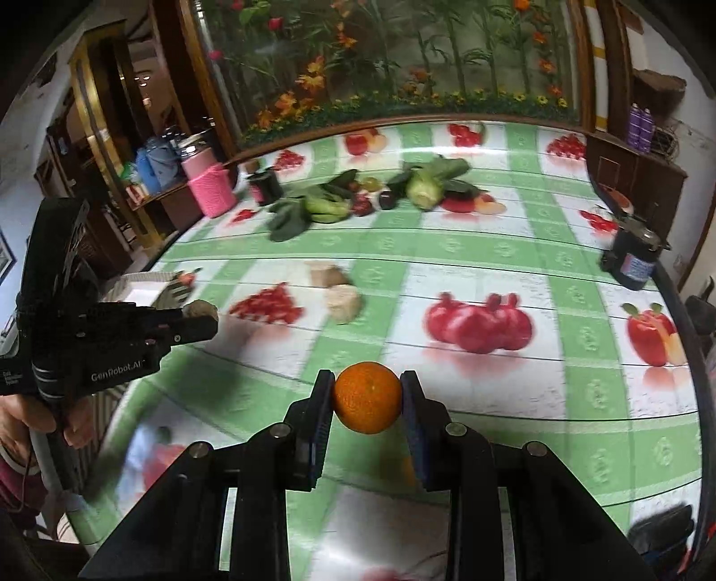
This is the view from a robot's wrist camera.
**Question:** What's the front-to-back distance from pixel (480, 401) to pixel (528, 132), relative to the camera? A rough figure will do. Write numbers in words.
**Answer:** seven inches

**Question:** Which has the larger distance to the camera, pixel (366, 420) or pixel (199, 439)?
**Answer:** pixel (199, 439)

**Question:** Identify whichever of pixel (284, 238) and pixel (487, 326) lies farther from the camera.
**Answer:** pixel (284, 238)

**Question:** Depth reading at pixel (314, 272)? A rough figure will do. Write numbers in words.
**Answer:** ten inches

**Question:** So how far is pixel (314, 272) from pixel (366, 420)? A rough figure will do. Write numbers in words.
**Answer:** seven inches

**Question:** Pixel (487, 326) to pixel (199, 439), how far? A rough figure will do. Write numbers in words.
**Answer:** ten inches

